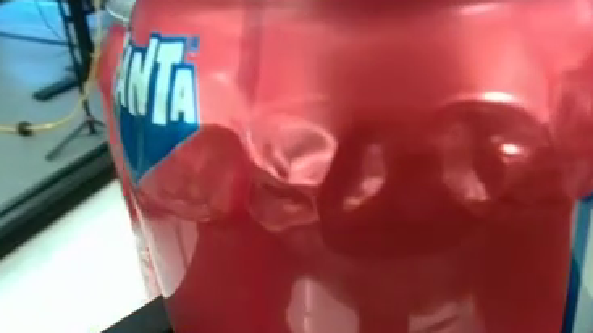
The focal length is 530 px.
Operator: Which one is farther, camera-wise: the spot at pixel (209, 194) or the spot at pixel (8, 246)?
Robot: the spot at pixel (8, 246)
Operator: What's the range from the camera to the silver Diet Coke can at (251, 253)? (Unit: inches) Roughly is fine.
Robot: not in the image
Operator: i need the depth for the can at (377, 168)
(Unit: inches) Roughly is fine.
Robot: 2in
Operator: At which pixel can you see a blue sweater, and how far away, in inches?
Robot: not in the image
